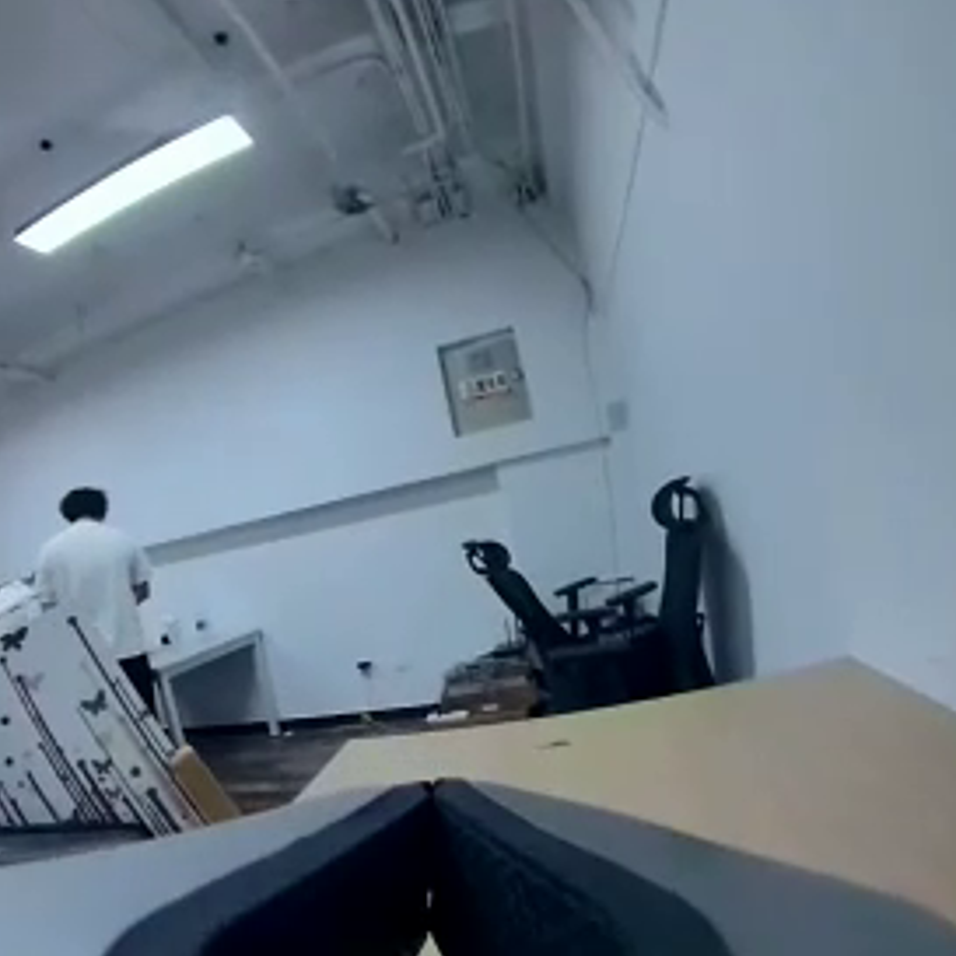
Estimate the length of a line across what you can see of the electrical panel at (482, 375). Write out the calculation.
Physical size ≈ 50.5 cm
Opposite edges: (474, 339), (495, 428)
Size in pixels = √((495 − 474)² + (428 − 339)²) = 91 px
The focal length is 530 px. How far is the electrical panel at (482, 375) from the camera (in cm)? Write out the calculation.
Distance from the camera = focal length × physical size ÷ size in pixels = 530 × 50.5 ÷ 91 = 294.1 cm
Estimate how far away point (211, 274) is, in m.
2.887
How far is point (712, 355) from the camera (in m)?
1.228
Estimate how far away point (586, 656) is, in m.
1.413
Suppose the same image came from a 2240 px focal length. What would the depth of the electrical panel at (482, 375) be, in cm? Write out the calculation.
Distance from the camera = focal length × physical size ÷ size in pixels = 2240 × 50.5 ÷ 91 = 1243.1 cm
